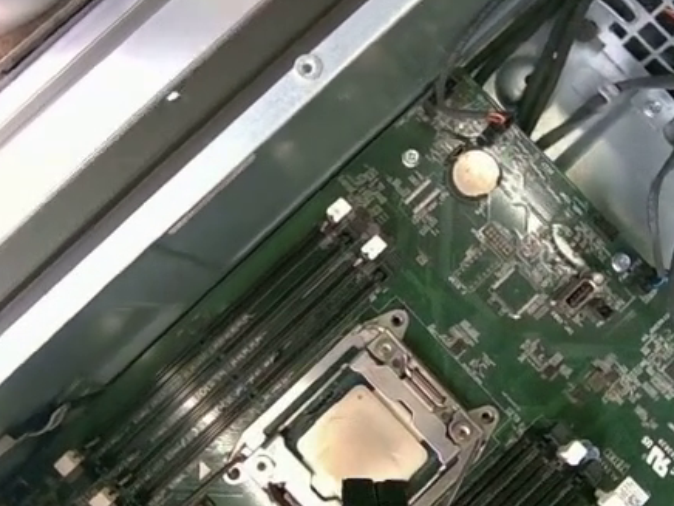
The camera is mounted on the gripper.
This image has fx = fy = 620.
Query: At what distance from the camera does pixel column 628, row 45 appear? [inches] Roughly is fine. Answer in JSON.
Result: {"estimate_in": 11}
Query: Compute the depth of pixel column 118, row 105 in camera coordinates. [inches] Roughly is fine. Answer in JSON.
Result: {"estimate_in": 11}
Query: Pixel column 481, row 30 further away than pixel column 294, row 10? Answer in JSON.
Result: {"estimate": true}
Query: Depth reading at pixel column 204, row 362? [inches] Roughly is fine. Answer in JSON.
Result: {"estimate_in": 10}
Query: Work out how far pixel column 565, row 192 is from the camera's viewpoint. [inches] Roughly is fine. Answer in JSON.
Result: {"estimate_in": 10}
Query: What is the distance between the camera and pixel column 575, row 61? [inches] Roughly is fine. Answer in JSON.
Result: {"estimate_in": 11}
